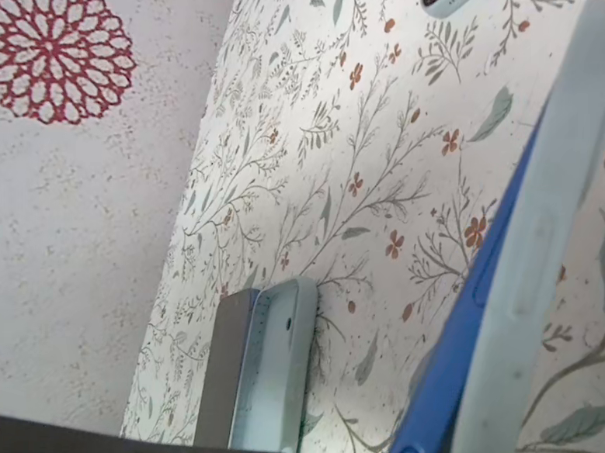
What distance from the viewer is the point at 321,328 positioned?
0.986 feet

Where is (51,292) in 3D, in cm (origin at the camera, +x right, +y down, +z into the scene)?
(-26.1, 6.9, 70.7)

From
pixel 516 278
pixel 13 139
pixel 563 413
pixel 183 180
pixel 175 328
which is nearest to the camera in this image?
pixel 516 278

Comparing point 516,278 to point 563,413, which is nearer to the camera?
point 516,278

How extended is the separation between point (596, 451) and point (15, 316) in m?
0.673

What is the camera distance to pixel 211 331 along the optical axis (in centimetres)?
47.0

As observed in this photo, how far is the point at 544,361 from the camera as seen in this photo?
0.155 metres

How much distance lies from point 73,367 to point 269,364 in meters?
0.430

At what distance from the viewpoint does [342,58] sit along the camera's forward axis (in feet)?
1.218

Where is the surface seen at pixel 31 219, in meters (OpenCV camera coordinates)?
(-0.281, -0.008, 0.707)

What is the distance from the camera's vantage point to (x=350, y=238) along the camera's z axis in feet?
0.973

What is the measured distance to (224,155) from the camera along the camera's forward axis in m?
0.580

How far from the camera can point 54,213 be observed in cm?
71.5

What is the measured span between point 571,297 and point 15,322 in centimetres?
66.2

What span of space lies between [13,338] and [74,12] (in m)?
0.361

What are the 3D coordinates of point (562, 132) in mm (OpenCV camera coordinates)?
(44, -15, 81)

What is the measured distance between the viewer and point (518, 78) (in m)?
0.200

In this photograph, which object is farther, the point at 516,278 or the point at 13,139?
the point at 13,139

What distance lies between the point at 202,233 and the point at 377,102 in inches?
12.01

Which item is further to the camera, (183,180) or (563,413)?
(183,180)

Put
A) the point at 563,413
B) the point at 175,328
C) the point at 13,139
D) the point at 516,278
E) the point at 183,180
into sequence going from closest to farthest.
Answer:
the point at 516,278, the point at 563,413, the point at 175,328, the point at 13,139, the point at 183,180

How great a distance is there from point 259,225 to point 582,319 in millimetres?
311

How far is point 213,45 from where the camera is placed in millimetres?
807
